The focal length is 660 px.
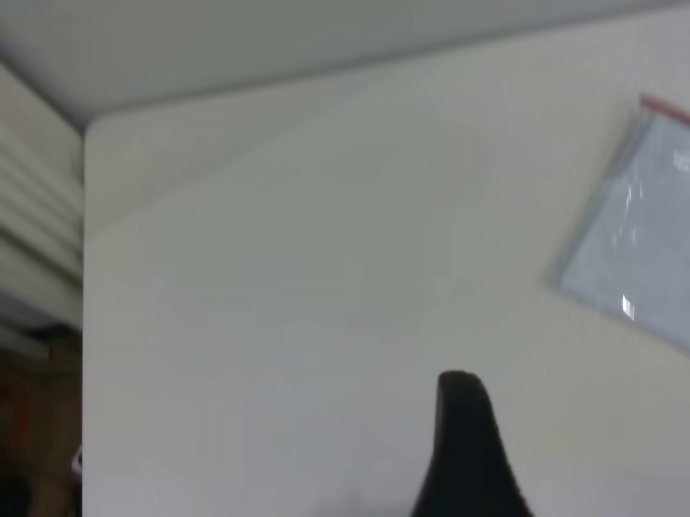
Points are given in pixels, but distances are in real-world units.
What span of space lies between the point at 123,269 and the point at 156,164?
0.13m

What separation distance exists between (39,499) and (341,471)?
1.28m

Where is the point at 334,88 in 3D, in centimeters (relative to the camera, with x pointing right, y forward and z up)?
(-2.0, 75.5, 20.3)

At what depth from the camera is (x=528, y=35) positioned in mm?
750

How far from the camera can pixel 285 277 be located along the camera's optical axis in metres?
0.69

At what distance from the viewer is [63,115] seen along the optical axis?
0.78m

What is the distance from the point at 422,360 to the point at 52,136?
47.2 centimetres

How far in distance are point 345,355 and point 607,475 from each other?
0.26 m

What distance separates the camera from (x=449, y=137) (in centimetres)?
72.0

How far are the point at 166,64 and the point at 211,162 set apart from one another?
11.5 centimetres

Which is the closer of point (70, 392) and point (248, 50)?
point (248, 50)

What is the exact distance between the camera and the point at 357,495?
1.987 feet

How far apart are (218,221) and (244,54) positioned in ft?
0.61

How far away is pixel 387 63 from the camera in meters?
0.76

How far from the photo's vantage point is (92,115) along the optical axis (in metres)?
0.79

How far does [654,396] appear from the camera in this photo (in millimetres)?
609

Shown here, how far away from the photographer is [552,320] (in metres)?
0.64

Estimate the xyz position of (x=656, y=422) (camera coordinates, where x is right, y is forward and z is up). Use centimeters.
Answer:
(27.4, 60.1, -14.1)

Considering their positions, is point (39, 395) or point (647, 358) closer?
point (647, 358)

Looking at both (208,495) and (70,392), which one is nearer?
(208,495)

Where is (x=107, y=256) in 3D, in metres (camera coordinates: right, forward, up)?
(-0.265, 0.719, 0.010)
